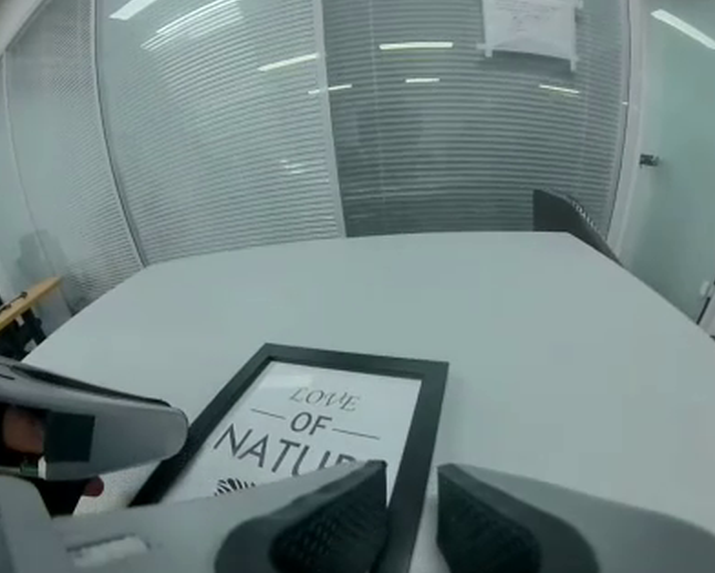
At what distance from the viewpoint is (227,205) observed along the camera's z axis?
45.98 inches

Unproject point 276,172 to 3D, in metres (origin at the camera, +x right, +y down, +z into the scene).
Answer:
(-0.323, -0.448, 1.074)

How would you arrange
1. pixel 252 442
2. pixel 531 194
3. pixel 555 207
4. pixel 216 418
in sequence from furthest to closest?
1. pixel 531 194
2. pixel 555 207
3. pixel 216 418
4. pixel 252 442

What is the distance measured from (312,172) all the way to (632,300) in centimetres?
105.8

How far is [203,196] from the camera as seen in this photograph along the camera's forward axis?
1.165 meters

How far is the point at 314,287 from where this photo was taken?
37.1 centimetres

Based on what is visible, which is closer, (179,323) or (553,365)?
(553,365)

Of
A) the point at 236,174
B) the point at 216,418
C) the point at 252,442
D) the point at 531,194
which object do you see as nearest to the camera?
the point at 252,442

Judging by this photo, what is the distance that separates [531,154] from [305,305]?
3.384ft

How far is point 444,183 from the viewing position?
0.994 meters

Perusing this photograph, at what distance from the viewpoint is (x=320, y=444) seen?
0.131 metres

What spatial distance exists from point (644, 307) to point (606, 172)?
1.027m

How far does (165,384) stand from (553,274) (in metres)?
0.463

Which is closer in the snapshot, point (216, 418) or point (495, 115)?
point (216, 418)

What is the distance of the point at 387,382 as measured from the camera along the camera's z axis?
175mm

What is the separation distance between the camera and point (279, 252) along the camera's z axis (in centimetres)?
53.8

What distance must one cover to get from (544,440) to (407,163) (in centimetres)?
102.8

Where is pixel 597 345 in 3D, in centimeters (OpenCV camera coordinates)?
(20.7, 4.6, 18.1)

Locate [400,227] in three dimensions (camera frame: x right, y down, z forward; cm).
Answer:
(16.7, -24.0, 109.9)

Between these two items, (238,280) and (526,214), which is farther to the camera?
(526,214)

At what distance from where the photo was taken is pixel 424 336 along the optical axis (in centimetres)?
23.8

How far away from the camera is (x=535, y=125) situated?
827 mm

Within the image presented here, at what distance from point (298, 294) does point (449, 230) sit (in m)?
0.867
